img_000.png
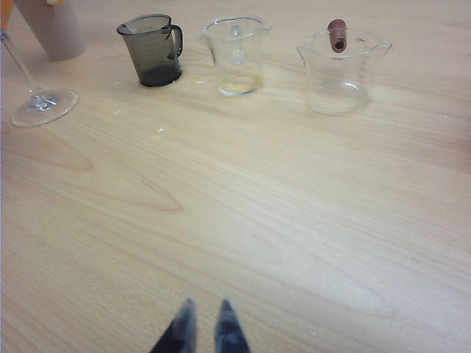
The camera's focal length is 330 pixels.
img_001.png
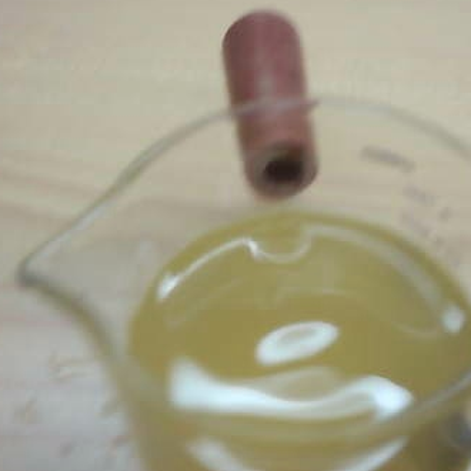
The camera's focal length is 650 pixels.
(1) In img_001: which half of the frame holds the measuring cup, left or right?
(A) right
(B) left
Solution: A
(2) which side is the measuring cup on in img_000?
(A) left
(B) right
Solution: A
